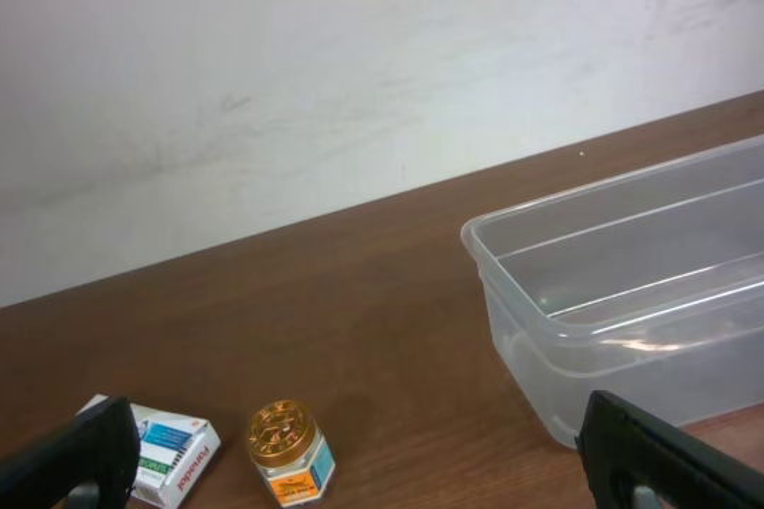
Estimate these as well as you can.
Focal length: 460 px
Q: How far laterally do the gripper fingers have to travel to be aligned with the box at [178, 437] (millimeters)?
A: 122 mm to the left
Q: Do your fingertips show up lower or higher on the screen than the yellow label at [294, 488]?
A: higher
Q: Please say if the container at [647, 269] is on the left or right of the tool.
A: right
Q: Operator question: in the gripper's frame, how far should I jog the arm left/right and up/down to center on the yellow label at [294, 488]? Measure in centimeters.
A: 4 cm to the left, 16 cm down
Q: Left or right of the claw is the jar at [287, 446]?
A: left
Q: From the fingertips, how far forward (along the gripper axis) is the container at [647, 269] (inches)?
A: 9 in
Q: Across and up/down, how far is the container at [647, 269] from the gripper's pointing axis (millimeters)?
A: 217 mm to the right, 91 mm down
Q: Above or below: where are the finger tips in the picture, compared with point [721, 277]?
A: below
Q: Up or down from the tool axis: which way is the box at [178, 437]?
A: down
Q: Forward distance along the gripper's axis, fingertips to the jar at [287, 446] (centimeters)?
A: 11 cm
